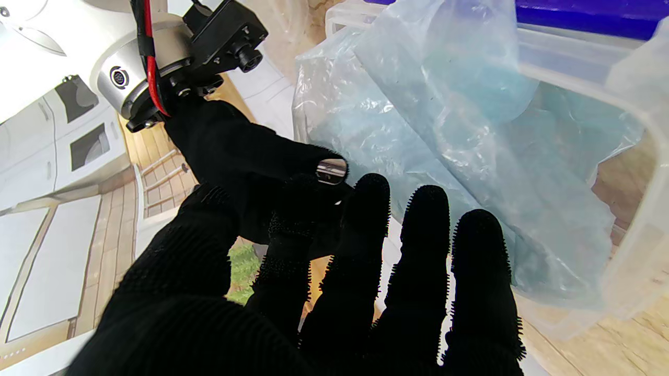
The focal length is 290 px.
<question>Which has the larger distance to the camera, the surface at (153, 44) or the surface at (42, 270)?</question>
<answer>surface at (42, 270)</answer>
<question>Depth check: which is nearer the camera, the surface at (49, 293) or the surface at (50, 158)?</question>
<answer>surface at (49, 293)</answer>
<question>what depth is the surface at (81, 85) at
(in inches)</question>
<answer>36.0</answer>
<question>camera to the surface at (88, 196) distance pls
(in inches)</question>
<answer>27.4</answer>
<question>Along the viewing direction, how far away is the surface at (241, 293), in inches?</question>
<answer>17.7</answer>
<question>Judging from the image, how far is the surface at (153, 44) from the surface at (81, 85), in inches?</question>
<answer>41.6</answer>
